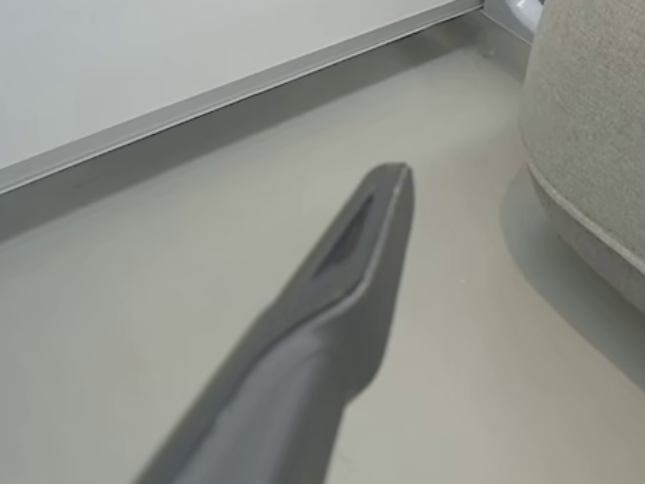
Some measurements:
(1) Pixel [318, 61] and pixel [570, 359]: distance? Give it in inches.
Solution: 12.9
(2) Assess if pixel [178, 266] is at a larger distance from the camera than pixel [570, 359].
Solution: yep
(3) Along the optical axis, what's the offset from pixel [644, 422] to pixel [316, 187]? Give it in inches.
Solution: 6.1
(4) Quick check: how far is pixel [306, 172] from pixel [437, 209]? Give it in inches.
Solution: 4.6
